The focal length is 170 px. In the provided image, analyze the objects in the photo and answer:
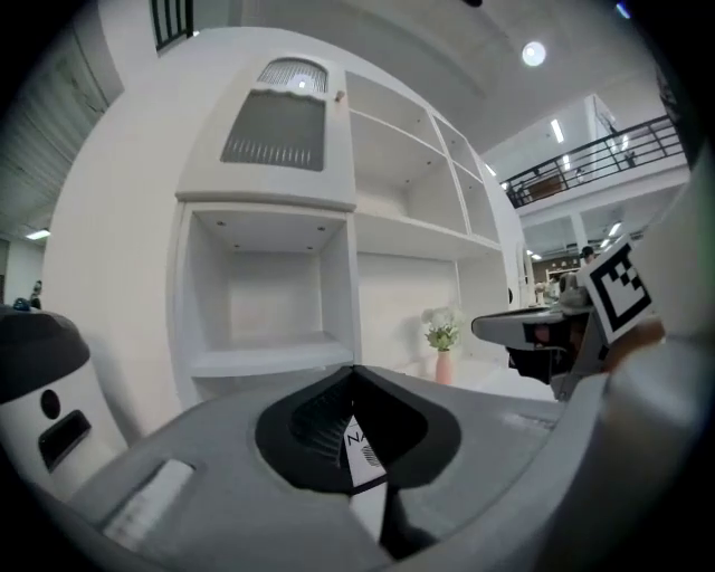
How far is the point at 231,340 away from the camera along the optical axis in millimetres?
379

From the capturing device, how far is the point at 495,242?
0.548 meters

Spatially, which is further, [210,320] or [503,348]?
[503,348]

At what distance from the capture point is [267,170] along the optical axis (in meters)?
0.217

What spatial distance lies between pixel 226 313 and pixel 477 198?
3.428ft

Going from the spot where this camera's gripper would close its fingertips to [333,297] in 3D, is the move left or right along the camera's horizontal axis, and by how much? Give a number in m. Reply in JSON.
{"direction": "left", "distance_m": 0.055}

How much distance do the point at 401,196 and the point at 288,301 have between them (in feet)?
2.044

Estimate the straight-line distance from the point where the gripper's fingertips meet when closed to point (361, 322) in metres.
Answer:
0.447

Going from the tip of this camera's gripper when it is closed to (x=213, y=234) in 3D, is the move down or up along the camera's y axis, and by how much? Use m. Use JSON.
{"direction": "up", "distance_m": 0.155}

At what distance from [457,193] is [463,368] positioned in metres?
0.688

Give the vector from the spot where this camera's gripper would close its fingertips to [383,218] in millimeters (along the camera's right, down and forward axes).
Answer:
(51, -189, 210)

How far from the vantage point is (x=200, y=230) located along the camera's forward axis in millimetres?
211

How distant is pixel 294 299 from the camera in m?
0.468

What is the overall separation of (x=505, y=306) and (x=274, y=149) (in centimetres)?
90.5

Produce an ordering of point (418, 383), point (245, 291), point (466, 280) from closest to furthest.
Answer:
point (418, 383) < point (245, 291) < point (466, 280)

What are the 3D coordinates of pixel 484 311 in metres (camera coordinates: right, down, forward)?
(0.598, 0.114, 0.660)

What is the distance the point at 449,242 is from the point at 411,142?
1.132 feet

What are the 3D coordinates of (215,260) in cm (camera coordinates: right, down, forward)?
(-28.5, -5.3, 28.8)

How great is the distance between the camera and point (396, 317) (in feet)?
2.005

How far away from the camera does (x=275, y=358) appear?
0.243m

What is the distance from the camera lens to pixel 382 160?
50.6cm

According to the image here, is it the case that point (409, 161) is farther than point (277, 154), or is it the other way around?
point (409, 161)

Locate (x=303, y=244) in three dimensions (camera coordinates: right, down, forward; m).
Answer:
(-0.123, -0.103, 0.393)

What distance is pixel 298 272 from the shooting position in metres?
0.479

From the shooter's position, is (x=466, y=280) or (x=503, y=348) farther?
(x=466, y=280)

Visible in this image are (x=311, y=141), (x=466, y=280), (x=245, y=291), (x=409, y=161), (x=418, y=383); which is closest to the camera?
(x=418, y=383)

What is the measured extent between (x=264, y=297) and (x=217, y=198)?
0.961ft
